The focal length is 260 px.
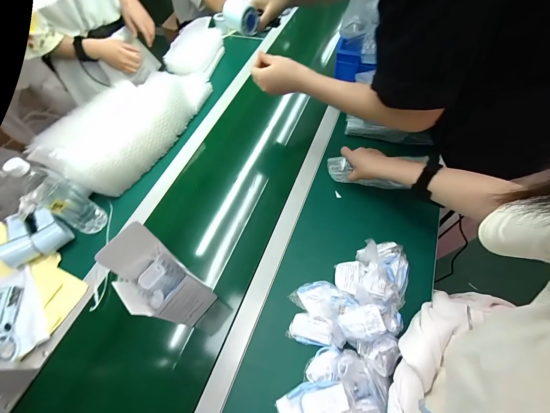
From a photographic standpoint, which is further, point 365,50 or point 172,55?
point 172,55

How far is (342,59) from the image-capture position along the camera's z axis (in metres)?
0.665

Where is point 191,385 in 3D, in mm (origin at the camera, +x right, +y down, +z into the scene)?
(-332, 709, 1024)

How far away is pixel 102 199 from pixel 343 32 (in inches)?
29.07

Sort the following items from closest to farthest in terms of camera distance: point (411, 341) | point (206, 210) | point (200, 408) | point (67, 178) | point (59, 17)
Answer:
point (411, 341) < point (200, 408) < point (67, 178) < point (59, 17) < point (206, 210)

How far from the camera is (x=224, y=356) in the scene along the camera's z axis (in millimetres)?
569

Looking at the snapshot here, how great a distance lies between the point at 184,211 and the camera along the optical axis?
1.155m

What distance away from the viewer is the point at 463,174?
1.356 feet

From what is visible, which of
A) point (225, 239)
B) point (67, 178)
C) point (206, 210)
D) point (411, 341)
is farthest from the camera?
point (206, 210)

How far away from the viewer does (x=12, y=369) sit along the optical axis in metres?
0.441

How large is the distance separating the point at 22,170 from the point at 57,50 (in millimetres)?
538

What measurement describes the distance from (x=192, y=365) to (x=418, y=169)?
1117 millimetres

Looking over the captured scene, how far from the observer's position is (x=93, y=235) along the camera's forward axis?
24.39 inches

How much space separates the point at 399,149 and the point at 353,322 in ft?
1.574

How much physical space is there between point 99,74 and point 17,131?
0.480 m

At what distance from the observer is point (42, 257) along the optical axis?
58.4cm

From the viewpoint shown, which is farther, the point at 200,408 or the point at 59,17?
the point at 59,17

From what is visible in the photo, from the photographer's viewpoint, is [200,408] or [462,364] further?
[200,408]

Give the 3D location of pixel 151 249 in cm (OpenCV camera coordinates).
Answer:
(-18.5, 6.4, 38.8)

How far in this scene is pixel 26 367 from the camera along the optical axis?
0.474m

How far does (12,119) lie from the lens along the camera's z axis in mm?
957

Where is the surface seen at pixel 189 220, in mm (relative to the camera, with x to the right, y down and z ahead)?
(-389, 66, 1174)

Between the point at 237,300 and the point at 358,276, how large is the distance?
0.356 meters
